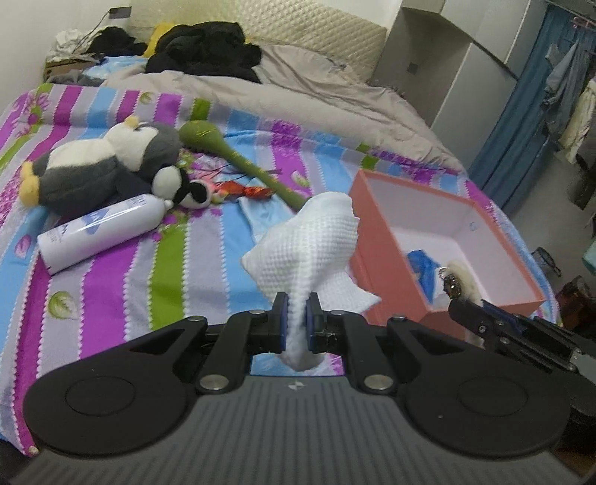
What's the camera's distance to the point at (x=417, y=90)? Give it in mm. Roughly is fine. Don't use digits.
one thousand nine hundred thirty-three millimetres

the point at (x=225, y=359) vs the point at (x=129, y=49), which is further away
the point at (x=129, y=49)

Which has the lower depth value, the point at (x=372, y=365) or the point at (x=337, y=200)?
the point at (x=372, y=365)

